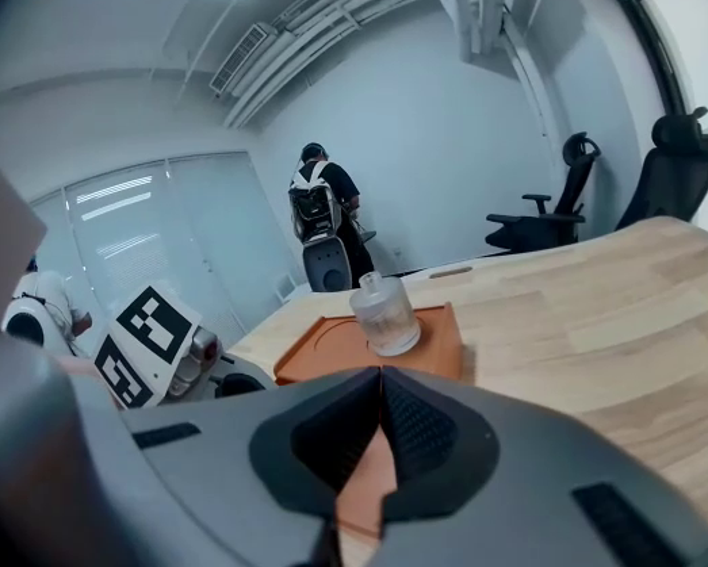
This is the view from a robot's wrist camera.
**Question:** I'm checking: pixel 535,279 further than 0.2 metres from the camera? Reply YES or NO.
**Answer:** YES

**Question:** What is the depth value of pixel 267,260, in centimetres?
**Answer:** Roughly 254.4 centimetres

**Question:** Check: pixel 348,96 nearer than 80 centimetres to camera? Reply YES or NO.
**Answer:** NO

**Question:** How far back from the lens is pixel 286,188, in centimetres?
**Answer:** Roughly 247.3 centimetres

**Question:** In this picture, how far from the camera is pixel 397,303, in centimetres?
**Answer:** Roughly 22.0 centimetres

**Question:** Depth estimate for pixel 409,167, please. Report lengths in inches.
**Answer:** Roughly 69.1 inches

